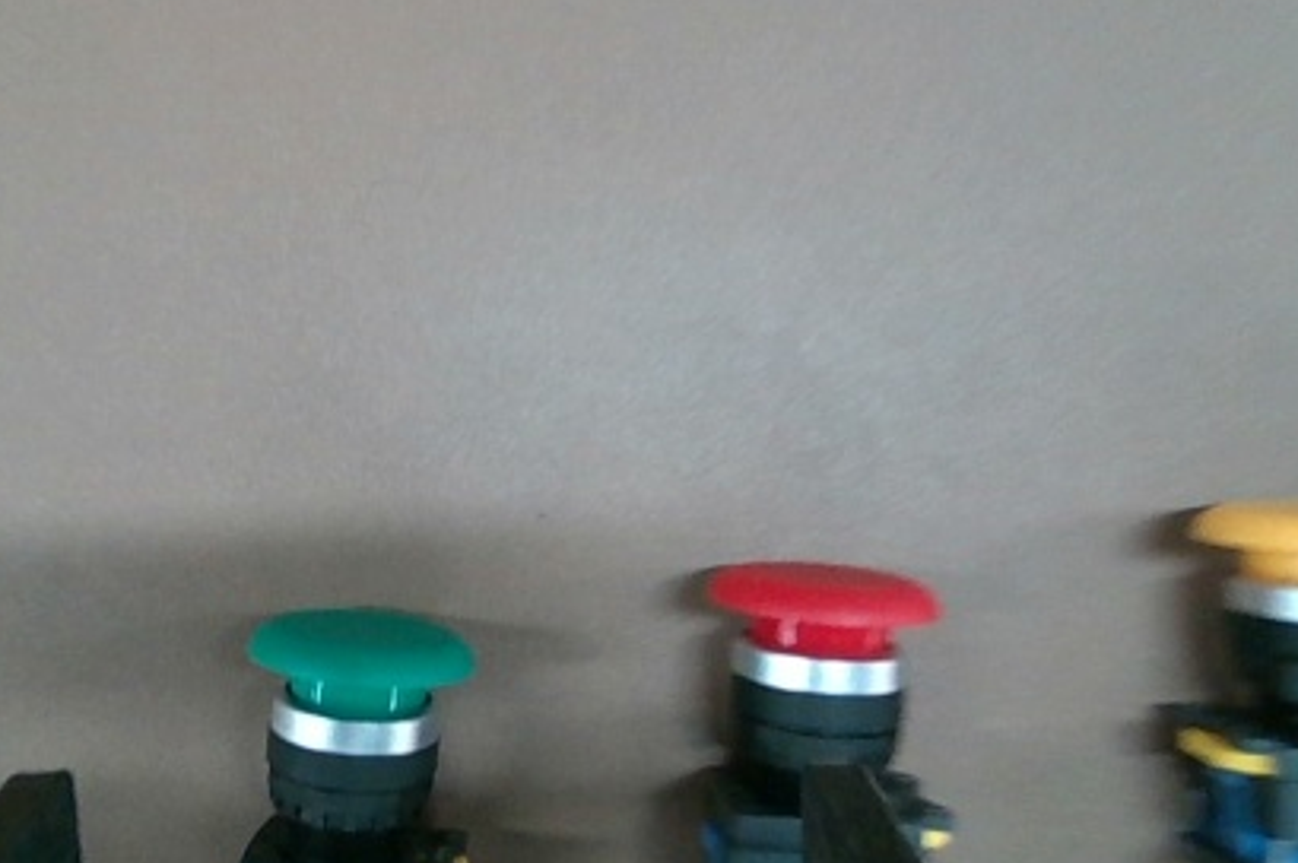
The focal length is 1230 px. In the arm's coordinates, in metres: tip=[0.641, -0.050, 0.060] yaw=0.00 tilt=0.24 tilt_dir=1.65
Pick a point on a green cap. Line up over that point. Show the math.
Green cap: pixel (357, 661)
Where the gripper would land: (467, 709)
Error right in the picture ≈ -0.016 m
Error up in the picture ≈ 0.012 m
Picture right, in the arm's axes = (cos(yaw), sin(yaw)) = (cos(0.00), sin(0.00)) = (1.000, 0.000)
Picture up, in the arm's axes = (-sin(yaw), cos(yaw)) = (0.000, 1.000)
Move = error right × picture right + error up × picture up = -0.016 × (1.000, 0.000) + 0.012 × (0.000, 1.000) = (-0.016, 0.012) m
Goal = tip + move = (0.641, -0.050) + (-0.016, 0.012) = (0.625, -0.038) m
Length of the move = √((-0.016)² + 0.012²) = 0.02000 m
Lined up already (within 0.02 m)? 0.02000 ≥ 0.02, so no
